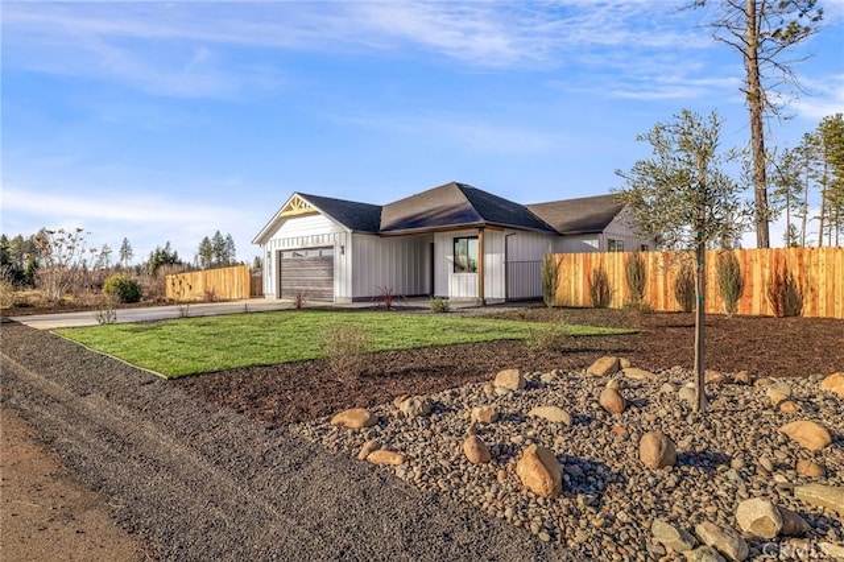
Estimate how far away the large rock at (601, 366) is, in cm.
526.2
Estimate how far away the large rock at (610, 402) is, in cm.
406.2
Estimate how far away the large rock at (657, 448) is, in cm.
320.7
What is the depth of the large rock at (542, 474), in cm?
301.2
